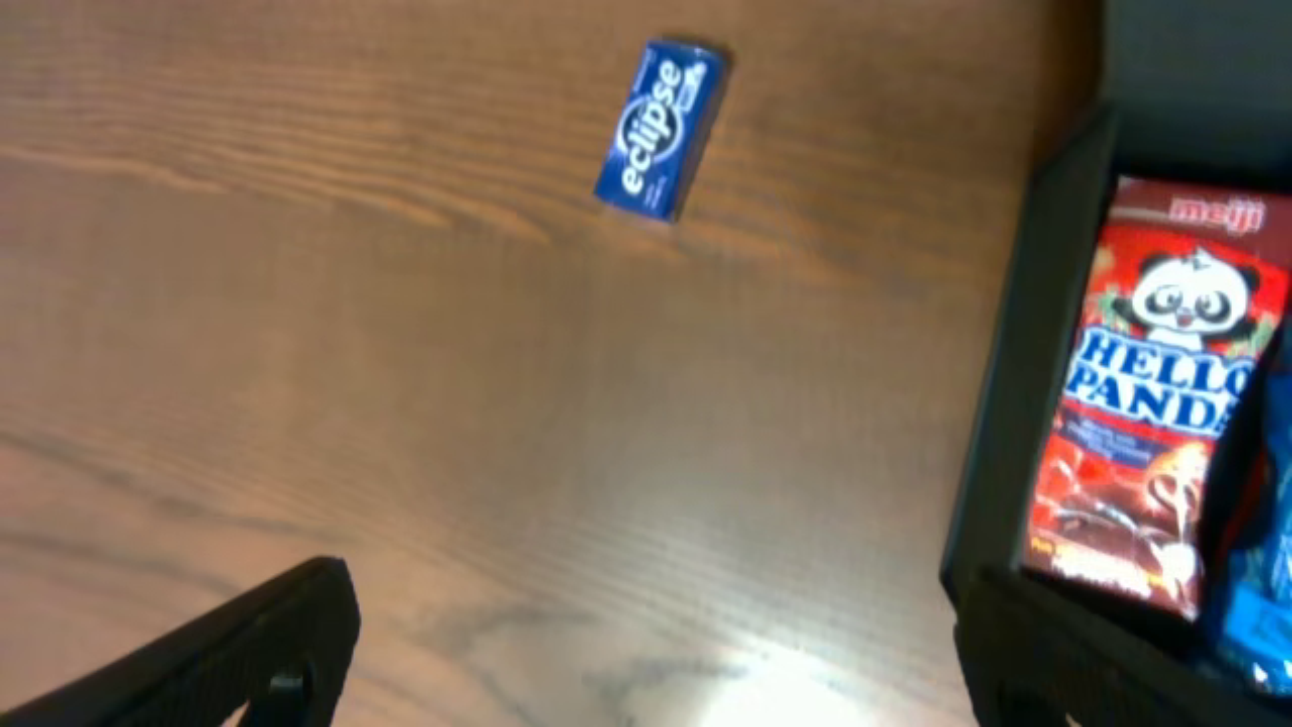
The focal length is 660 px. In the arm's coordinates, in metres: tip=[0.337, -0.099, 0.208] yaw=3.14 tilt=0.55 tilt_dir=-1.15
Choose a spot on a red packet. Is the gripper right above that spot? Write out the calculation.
Red packet: at (1186, 289)
Spot straight below the gripper: (761, 457)
Gap right in the image ≈ 0.141 m
Gap up in the image ≈ 0.064 m
Image right, in the arm's axes = (cos(yaw), sin(yaw)) = (cos(3.14), sin(3.14)) = (-1.000, 0.002)
Image up, in the arm's axes = (-sin(yaw), cos(yaw)) = (-0.002, -1.000)
Move = gap right * image right + gap up * image up = 0.141 * (-1.000, 0.002) + 0.064 * (-0.002, -1.000) = (-0.141, -0.064) m
New position = tip + move = (0.337, -0.099) + (-0.141, -0.064) = (0.196, -0.163) m
Length of the move = sqrt((-0.141)^2 + (-0.064)^2) = 0.155 m
Lined up (within 0.02 m)? 0.155 >= 0.02, so no
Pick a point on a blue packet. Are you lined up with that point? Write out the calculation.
Blue packet: at (661, 132)
Spot straight below the gripper: (761, 457)
Gap right in the image ≈ -0.043 m
Gap up in the image ≈ 0.147 m
Image right, in the arm's axes = (cos(yaw), sin(yaw)) = (cos(3.14), sin(3.14)) = (-1.000, 0.002)
Image up, in the arm's axes = (-sin(yaw), cos(yaw)) = (-0.002, -1.000)
Move = gap right * image right + gap up * image up = -0.043 * (-1.000, 0.002) + 0.147 * (-0.002, -1.000) = (0.043, -0.147) m
New position = tip + move = (0.337, -0.099) + (0.043, -0.147) = (0.380, -0.246) m
Length of the move = sqrt(0.043^2 + (-0.147)^2) = 0.153 m
Lined up (within 0.02 m)? 0.153 >= 0.02, so no
